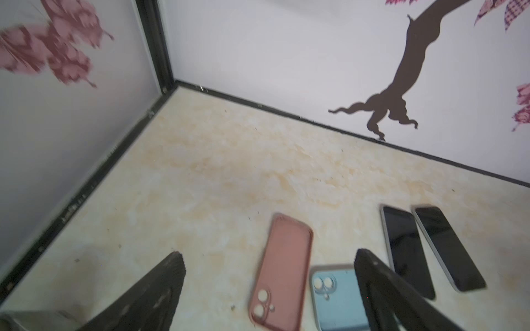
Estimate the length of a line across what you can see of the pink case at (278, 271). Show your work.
True size ~ 8.0 cm
Edge pixels: (257, 269), (307, 276)
Size in the image = sqrt((307 - 257)**2 + (276 - 269)**2) = 50 px
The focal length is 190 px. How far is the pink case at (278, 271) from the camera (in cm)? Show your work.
Depth = focal length * true size / size in the image = 190 * 8.0 / 50 = 30.4 cm
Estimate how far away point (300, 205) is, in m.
0.36
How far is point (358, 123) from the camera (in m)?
0.53
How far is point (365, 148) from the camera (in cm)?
49.8
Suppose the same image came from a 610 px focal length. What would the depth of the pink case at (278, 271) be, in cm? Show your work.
Depth = focal length * true size / size in the image = 610 * 8.0 / 50 = 97.6 cm
